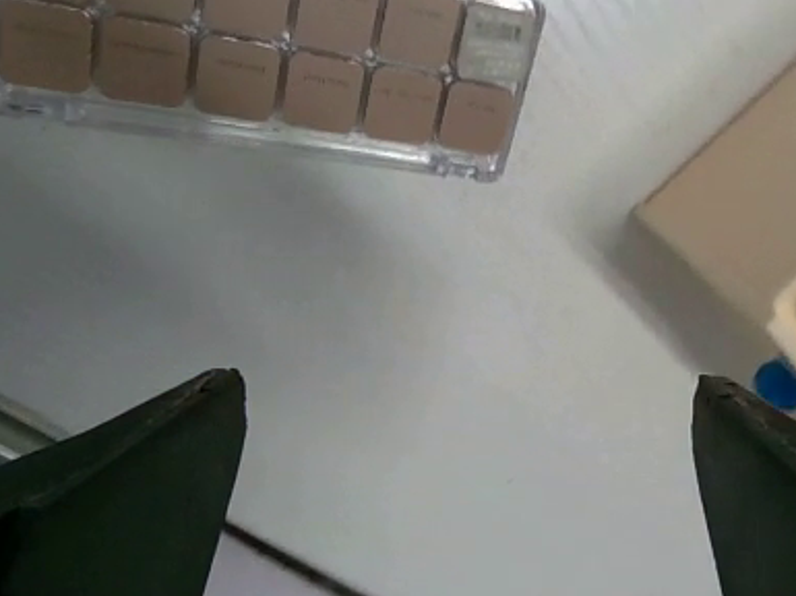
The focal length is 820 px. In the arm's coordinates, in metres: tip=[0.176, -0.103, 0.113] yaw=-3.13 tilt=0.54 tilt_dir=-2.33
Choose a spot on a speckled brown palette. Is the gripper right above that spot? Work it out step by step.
Speckled brown palette: at (251, 25)
Spot straight below the gripper: (342, 197)
Gap right in the image ~ -0.019 m
Gap up in the image ~ 0.050 m
Image right, in the arm's axes = (cos(yaw), sin(yaw)) = (cos(-3.13), sin(-3.13)) = (-1.000, -0.012)
Image up, in the arm's axes = (-sin(yaw), cos(yaw)) = (0.012, -1.000)
Move = gap right * image right + gap up * image up = -0.019 * (-1.000, -0.012) + 0.050 * (0.012, -1.000) = (0.020, -0.050) m
New position = tip + move = (0.176, -0.103) + (0.020, -0.050) = (0.196, -0.153) m
Length of the move = sqrt(0.020**2 + (-0.050)**2) = 0.054 m
Lined up (within 0.02 m)? 0.054 >= 0.02, so no
